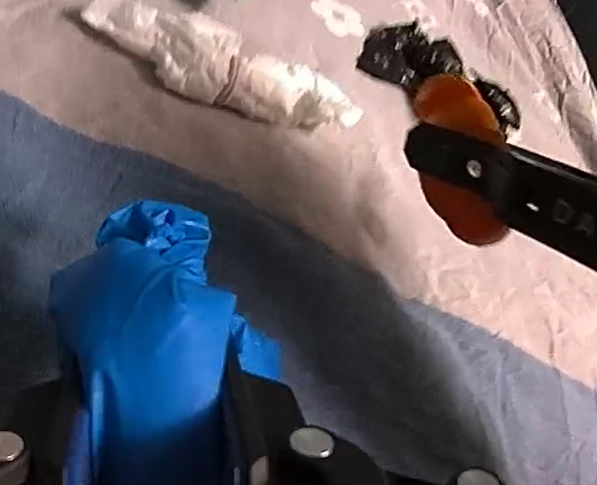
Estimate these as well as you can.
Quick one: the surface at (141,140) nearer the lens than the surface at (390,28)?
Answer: Yes
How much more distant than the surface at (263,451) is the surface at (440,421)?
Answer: 15.3 centimetres
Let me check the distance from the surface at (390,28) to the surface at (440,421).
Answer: 29.3 centimetres
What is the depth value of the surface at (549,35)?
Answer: 56.6 centimetres
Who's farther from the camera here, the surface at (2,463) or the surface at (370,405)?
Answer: The surface at (370,405)
